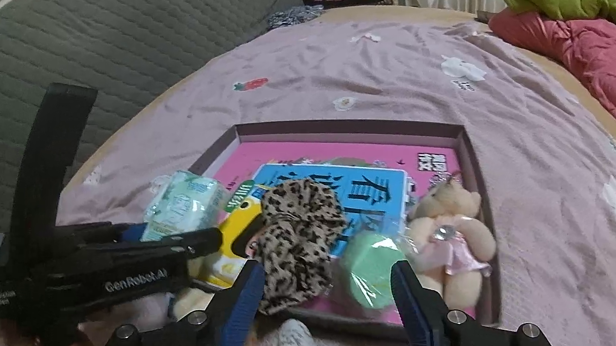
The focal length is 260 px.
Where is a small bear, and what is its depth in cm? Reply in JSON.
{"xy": [451, 241], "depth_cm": 15.8}
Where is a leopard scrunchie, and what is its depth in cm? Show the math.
Location: (297, 241)
Edge pixels: (255, 238), (330, 257)
Span in the image = sqrt((330 - 255)^2 + (257 - 238)^2) = 77 px
Real span: about 4.8 cm
Distance from the camera = focal length * real span / span in the image = 260 * 4.8 / 77 = 16.2 cm
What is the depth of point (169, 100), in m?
0.522
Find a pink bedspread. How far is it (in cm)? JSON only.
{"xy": [548, 169], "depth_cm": 23.0}
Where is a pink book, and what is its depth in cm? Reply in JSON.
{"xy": [364, 156], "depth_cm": 29.6}
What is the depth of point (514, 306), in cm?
14.5
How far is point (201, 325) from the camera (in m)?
0.068
